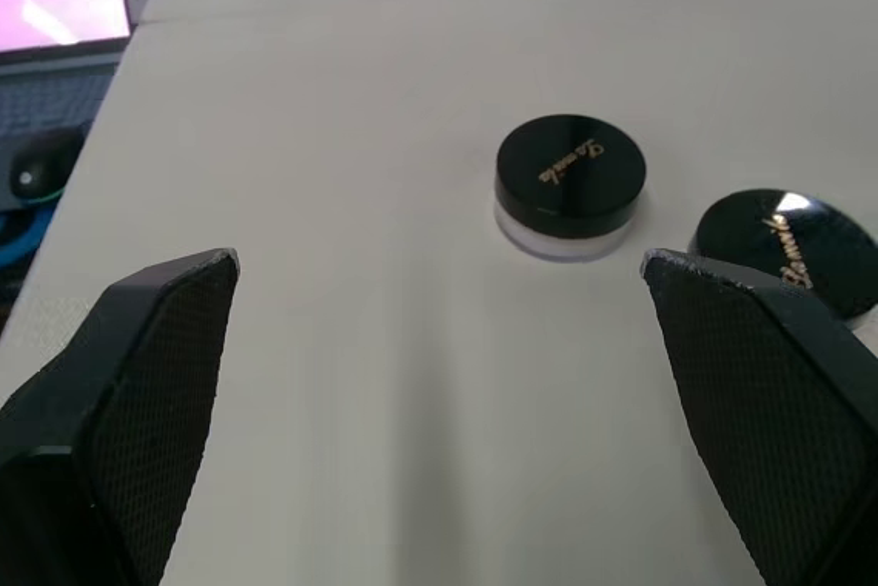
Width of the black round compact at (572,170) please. around 49 mm
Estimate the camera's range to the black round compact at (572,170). around 211 mm
